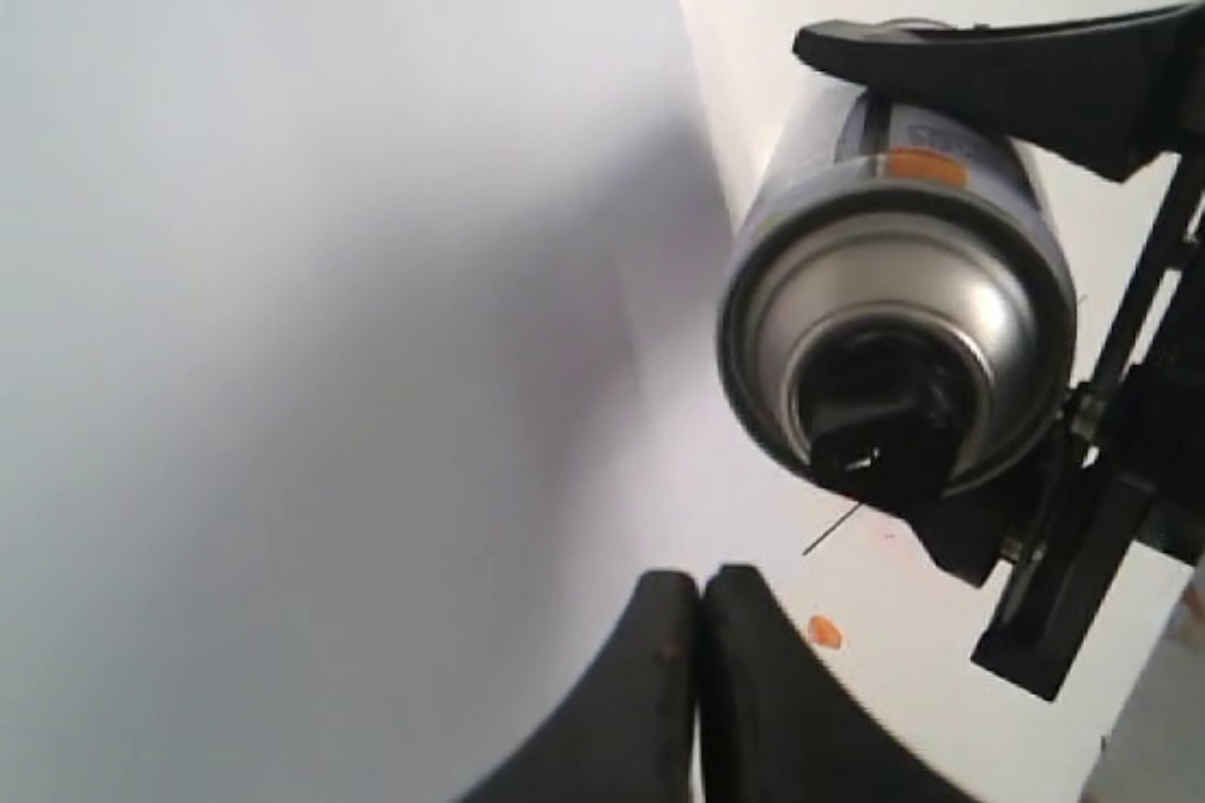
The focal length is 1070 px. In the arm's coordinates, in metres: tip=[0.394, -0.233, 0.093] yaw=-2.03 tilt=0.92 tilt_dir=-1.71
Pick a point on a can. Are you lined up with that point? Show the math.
Can: at (895, 222)
Where the gripper would land if lowered vertically: (193, 540)
Gap right in the picture: about 0.054 m
Gap up in the picture: about 0.055 m
Picture right, in the arm's axes = (cos(yaw), sin(yaw)) = (cos(-2.03), sin(-2.03)) = (-0.443, -0.896)
Picture up, in the arm's axes = (-sin(yaw), cos(yaw)) = (0.896, -0.443)
Move = gap right * picture right + gap up * picture up = 0.054 * (-0.443, -0.896) + 0.055 * (0.896, -0.443) = (0.025, -0.073) m
Goal = tip + move = (0.394, -0.233) + (0.025, -0.073) = (0.419, -0.306) m
Distance to move = sqrt(0.025^2 + (-0.073)^2) = 0.077 m
Lined up (within 0.02 m)? 0.077 >= 0.02, so no
